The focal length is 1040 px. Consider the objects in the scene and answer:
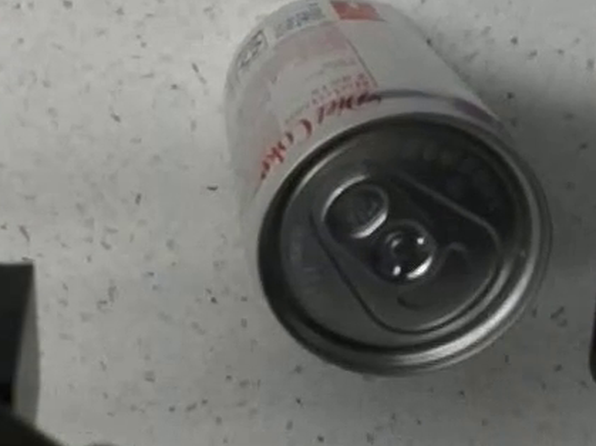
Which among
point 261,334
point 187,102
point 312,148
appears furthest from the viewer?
point 261,334

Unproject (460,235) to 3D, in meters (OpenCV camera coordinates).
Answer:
(0.028, 0.002, 0.192)

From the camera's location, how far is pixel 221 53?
0.286m

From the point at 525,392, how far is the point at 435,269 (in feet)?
0.517

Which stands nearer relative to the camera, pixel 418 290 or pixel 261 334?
pixel 418 290

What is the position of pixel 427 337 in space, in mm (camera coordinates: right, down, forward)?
(23, 21, 197)

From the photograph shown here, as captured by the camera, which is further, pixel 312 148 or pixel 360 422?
pixel 360 422

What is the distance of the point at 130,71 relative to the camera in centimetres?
28.5

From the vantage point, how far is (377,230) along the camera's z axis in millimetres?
190

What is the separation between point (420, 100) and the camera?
0.603 ft

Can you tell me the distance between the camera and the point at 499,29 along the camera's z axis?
29.4 cm

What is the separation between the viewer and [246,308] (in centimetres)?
31.7

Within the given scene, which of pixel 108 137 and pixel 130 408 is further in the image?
pixel 130 408

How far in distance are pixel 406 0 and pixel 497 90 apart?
3.7cm

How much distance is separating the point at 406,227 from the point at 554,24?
0.127m

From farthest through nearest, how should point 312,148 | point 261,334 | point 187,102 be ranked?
point 261,334 → point 187,102 → point 312,148

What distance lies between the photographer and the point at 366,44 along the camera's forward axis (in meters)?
0.218

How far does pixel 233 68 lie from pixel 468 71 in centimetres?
6.6

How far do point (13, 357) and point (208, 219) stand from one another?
0.590ft

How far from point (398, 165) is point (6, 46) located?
0.452 ft

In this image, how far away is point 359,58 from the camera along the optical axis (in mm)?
209

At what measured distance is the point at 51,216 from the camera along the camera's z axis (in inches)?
11.72

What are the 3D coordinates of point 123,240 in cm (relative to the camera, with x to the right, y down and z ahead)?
(-5.2, 0.5, 30.3)
